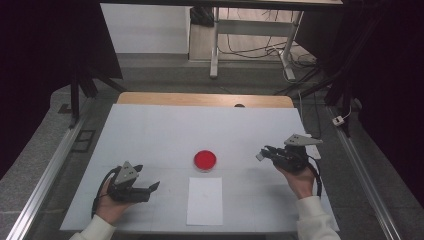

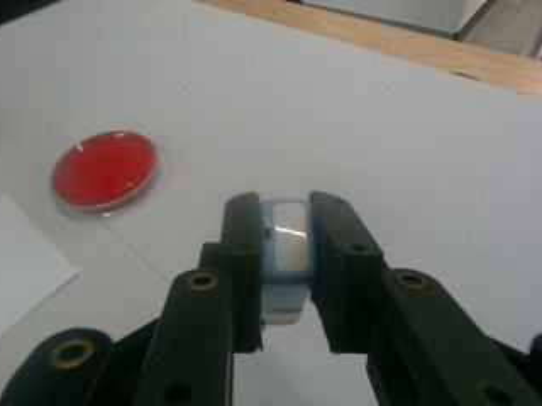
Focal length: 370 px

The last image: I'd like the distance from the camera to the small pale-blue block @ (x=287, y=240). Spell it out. Nine centimetres
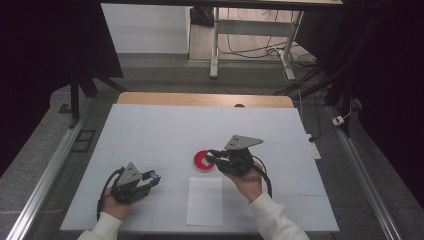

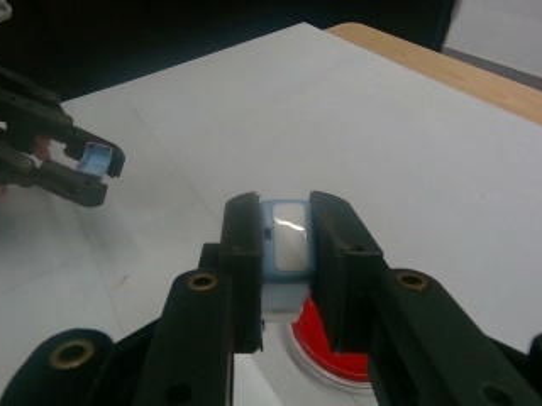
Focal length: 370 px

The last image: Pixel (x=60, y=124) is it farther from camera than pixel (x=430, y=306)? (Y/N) Y
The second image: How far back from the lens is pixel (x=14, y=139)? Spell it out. Thirty-two centimetres
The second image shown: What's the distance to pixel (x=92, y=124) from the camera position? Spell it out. Thirty-two centimetres
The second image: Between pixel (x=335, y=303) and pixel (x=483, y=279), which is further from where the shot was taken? Pixel (x=483, y=279)
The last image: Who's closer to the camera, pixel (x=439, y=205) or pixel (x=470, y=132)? Pixel (x=439, y=205)
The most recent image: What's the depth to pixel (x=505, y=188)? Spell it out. Twenty-nine centimetres
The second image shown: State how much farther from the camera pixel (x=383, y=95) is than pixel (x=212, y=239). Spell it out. Nine centimetres
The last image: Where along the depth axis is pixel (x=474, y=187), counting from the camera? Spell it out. Thirty centimetres
